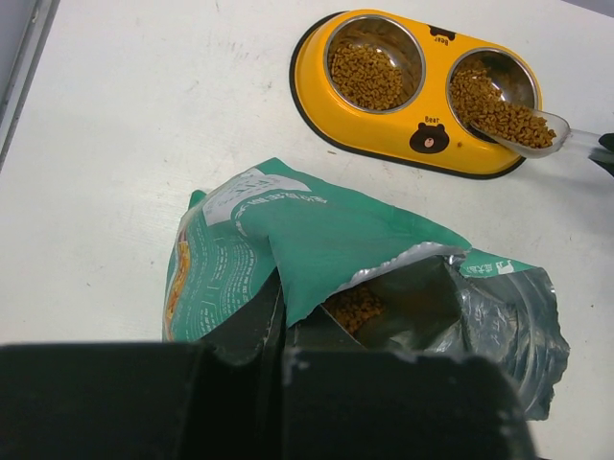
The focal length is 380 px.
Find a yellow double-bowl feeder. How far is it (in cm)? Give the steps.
Location: (420, 133)
Edge pixels: (394, 160), (433, 26)
Size in the image = √((433 − 394)² + (160 − 26)²) = 140 px
Actual size ≈ 18.9 cm
Distance = focal length × actual size ÷ size in the image = 380 × 18.9 ÷ 140 = 51.3 cm
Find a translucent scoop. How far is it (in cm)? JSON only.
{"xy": [580, 141], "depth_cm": 44.6}
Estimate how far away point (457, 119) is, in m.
0.499
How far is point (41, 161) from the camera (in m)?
0.458
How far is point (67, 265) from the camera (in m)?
0.448
